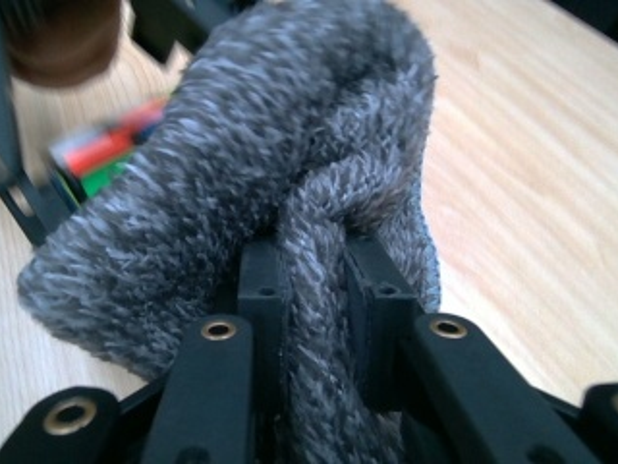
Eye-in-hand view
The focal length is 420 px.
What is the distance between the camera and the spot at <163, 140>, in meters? 0.081
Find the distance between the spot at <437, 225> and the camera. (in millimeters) 256
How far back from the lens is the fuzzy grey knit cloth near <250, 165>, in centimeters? 8.4
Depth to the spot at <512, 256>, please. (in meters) 0.253
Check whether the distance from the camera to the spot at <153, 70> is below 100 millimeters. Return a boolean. False
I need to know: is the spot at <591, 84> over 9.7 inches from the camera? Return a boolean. True
